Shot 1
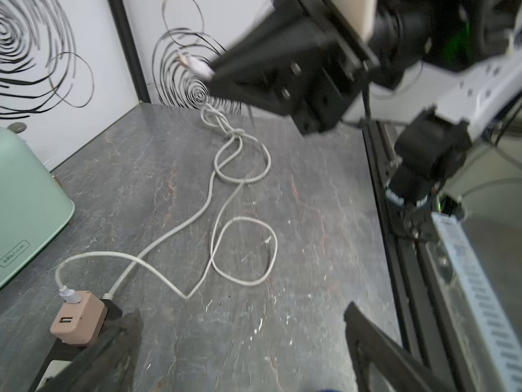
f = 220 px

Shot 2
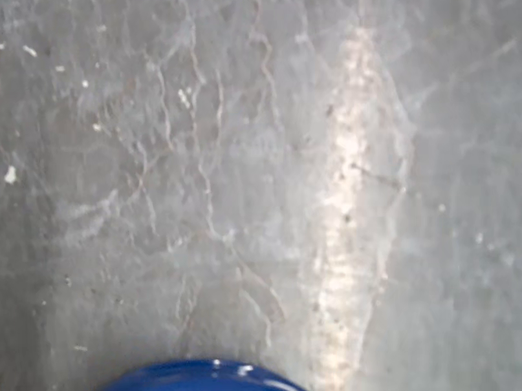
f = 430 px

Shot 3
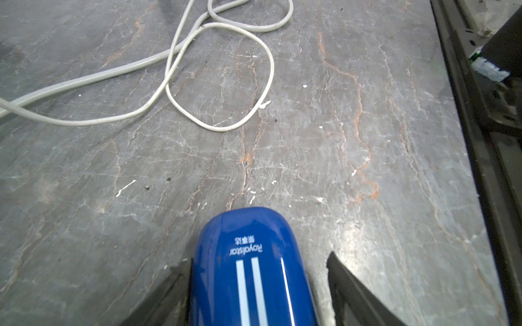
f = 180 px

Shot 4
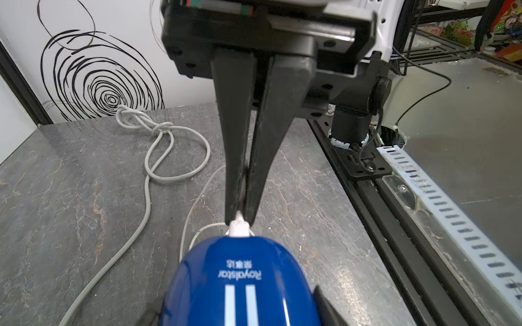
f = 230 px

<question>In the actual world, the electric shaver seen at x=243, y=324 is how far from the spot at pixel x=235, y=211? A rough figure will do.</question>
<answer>57 mm</answer>
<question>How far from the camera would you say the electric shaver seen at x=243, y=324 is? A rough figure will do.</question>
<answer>65 mm</answer>
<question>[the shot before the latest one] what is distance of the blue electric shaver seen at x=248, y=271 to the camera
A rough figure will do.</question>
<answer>76 mm</answer>
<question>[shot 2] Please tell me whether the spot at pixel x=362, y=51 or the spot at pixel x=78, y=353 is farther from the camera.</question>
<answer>The spot at pixel x=362, y=51</answer>
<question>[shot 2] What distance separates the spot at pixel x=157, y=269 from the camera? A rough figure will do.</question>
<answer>95 mm</answer>
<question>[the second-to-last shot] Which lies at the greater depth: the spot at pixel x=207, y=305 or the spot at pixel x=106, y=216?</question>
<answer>The spot at pixel x=106, y=216</answer>
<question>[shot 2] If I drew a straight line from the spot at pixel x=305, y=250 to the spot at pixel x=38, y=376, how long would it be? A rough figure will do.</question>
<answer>67 mm</answer>
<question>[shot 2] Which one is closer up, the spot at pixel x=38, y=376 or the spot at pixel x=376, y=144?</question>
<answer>The spot at pixel x=38, y=376</answer>
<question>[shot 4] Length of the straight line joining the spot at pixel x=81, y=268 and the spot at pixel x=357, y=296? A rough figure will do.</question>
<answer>353 mm</answer>
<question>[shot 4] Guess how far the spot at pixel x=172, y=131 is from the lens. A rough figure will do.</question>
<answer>537 mm</answer>
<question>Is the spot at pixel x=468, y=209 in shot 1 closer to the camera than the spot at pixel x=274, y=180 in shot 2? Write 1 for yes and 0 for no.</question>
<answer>0</answer>
